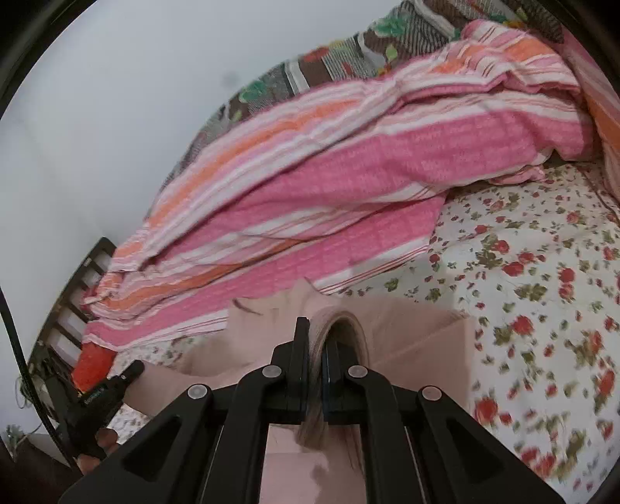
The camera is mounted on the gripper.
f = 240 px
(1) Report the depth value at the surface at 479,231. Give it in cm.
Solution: 22.3 centimeters.
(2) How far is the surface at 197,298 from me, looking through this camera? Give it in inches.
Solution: 17.7 inches.
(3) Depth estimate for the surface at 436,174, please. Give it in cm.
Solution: 22.9 centimeters.
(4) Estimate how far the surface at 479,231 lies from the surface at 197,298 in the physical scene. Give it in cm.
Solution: 49.6 centimeters.
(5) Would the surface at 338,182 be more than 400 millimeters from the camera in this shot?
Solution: No.
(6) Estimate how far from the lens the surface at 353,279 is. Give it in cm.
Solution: 27.9 centimeters.
